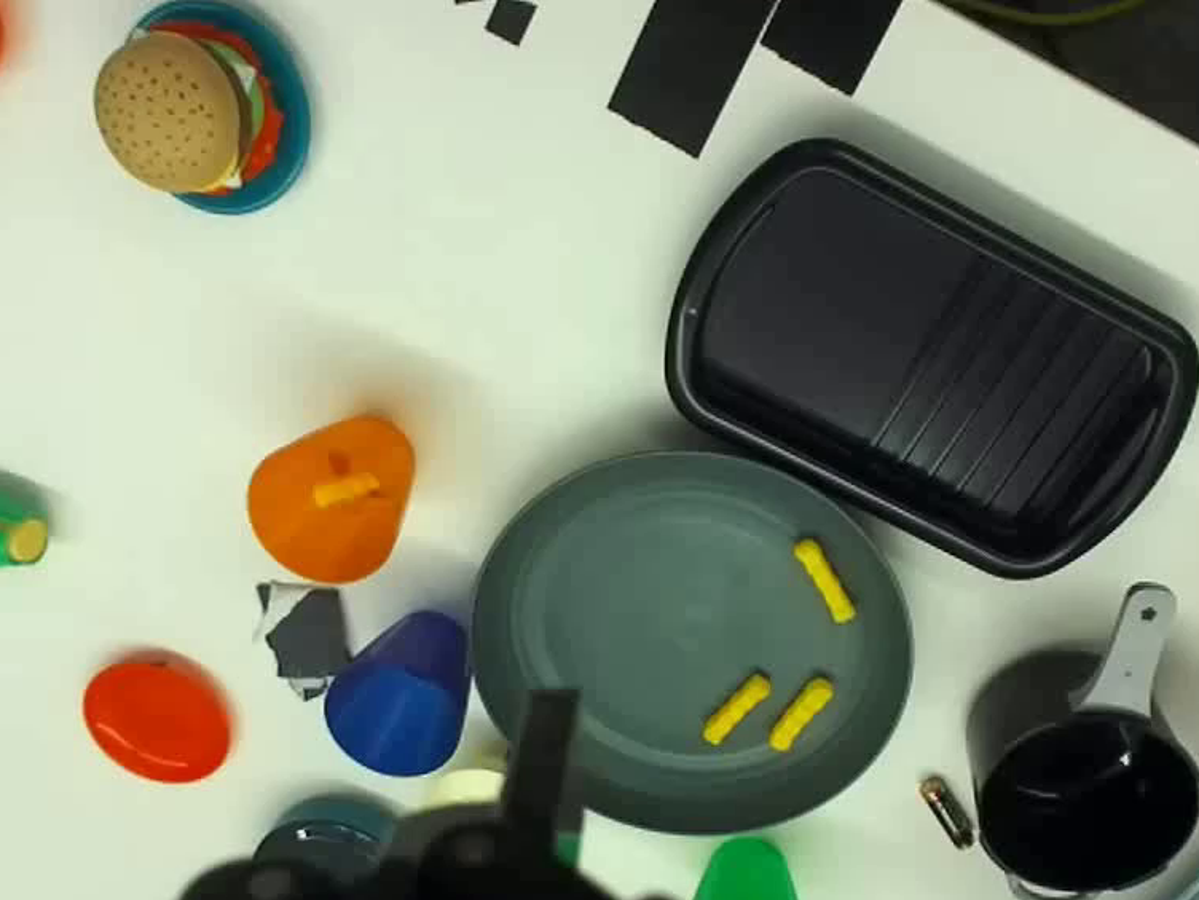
(1) The orange cup @ (330, 484) and the blue cup @ (400, 688): distance?
Solution: around 12.8 cm
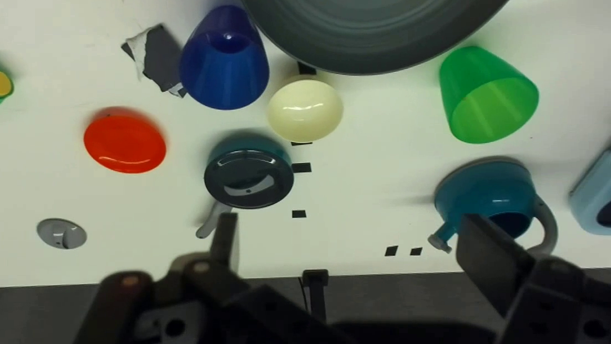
(2) The cup @ (489, 93) and the red lid @ (124, 140): distance?
Solution: around 39.1 cm
